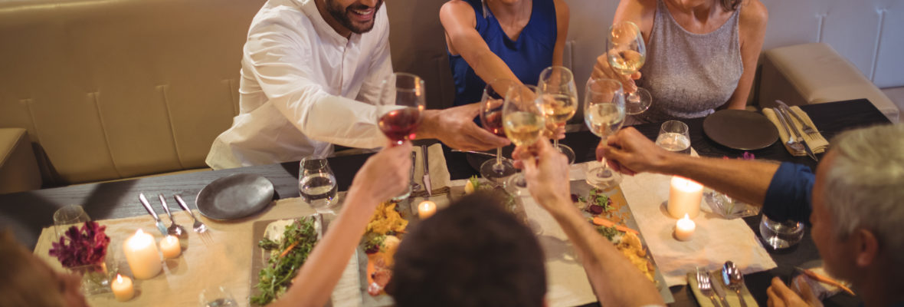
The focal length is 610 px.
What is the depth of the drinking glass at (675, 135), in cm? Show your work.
Edge pixels: (655, 141), (690, 141)
Actual size ≈ 10.5 cm
Size in pixels = 690 − 655 = 35 px
Distance from the camera = focal length × actual size / size in pixels = 610 × 10.5 / 35 = 183.0 cm
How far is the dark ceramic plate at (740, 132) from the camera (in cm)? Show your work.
Edge pixels: (703, 129), (778, 132)
Actual size ≈ 23.7 cm
Size in pixels = √((778 − 703)² + (132 − 129)²) = 75 px
Distance from the camera = focal length × actual size / size in pixels = 610 × 23.7 / 75 = 192.8 cm
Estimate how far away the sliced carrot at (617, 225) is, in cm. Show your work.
Edge pixels: (591, 219), (637, 231)
Actual size ≈ 11.9 cm
Size in pixels = √((637 − 591)² + (231 − 219)²) = 48 px
Distance from the camera = focal length × actual size / size in pixels = 610 × 11.9 / 48 = 151.2 cm
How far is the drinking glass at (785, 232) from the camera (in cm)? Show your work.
Edge pixels: (759, 229), (805, 229)
Actual size ≈ 11.1 cm
Size in pixels = 805 − 759 = 46 px
Distance from the camera = focal length × actual size / size in pixels = 610 × 11.1 / 46 = 147.2 cm
